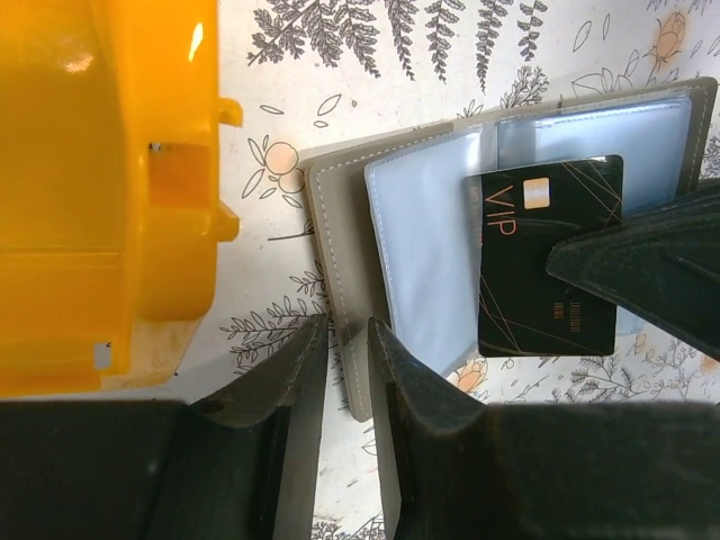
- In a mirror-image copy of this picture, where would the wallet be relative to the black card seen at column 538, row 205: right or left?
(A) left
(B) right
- B
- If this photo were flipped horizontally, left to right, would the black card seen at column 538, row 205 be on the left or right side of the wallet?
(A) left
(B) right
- A
